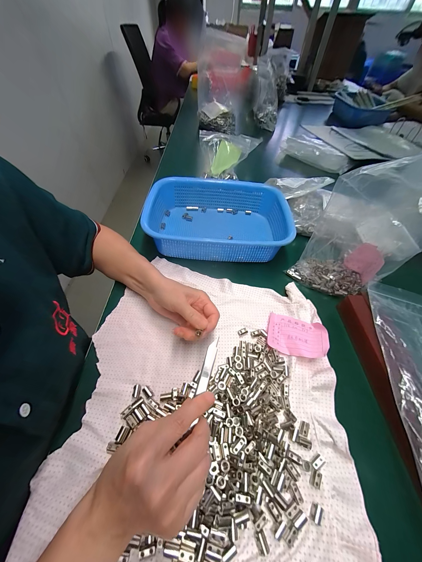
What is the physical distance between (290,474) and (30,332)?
11.99 inches

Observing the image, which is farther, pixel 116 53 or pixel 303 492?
pixel 116 53

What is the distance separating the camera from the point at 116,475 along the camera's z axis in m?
0.154

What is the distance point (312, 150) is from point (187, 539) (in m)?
0.956

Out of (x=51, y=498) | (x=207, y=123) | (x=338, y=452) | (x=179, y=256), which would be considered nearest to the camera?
(x=51, y=498)

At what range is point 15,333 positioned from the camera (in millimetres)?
172

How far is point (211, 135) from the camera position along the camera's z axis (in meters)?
0.564

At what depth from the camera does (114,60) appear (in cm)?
164.8

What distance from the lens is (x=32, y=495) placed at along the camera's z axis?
0.673 ft

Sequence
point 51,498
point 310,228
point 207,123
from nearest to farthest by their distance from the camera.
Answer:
1. point 51,498
2. point 310,228
3. point 207,123

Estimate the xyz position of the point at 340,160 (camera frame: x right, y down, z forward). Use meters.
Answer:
(0.450, -0.420, 0.703)

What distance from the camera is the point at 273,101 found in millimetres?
922

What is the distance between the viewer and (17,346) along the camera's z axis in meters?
0.173

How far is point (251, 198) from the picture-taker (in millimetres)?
489

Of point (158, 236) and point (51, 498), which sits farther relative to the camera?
point (158, 236)

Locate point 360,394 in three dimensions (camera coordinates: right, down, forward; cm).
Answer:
(21.8, 16.6, 29.6)

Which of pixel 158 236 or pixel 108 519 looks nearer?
pixel 108 519

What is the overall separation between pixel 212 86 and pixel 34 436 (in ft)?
3.521

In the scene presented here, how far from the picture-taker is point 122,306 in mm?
340

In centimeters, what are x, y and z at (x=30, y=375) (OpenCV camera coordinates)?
(-15.8, 8.3, 17.8)

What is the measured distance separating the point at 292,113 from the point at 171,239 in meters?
1.339

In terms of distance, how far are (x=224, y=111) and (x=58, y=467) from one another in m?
1.090

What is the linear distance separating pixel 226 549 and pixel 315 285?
0.362 meters
